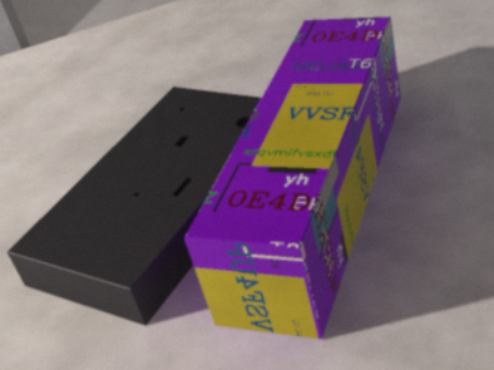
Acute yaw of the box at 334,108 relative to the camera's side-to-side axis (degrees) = 71
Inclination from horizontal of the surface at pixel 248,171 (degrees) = 0
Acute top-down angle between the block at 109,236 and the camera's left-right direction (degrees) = 60
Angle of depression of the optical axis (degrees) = 37
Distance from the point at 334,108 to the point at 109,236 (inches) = 6.3
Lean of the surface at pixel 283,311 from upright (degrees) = 0
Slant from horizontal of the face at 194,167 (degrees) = 0
